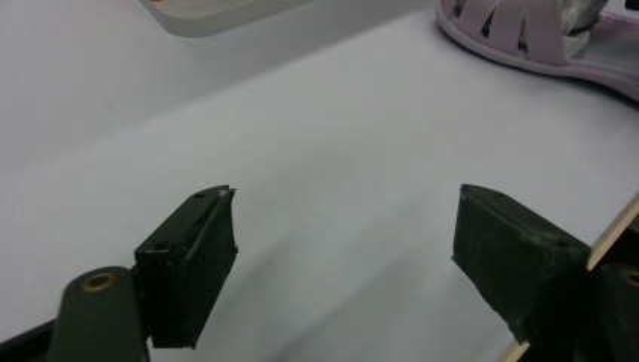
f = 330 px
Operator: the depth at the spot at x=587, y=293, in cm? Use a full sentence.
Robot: From where the picture was taken, the spot at x=587, y=293 is about 5.8 centimetres away.
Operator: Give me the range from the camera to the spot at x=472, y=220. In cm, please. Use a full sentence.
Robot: The spot at x=472, y=220 lies at roughly 7.7 centimetres from the camera.
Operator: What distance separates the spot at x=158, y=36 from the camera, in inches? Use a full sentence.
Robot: The spot at x=158, y=36 lies at roughly 7.6 inches from the camera.
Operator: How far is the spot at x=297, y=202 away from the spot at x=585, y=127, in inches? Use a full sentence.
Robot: Between the spot at x=297, y=202 and the spot at x=585, y=127, the distance is 6.1 inches.
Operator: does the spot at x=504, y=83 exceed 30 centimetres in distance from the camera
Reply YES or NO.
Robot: NO
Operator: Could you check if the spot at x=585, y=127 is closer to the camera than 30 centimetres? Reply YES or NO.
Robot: YES
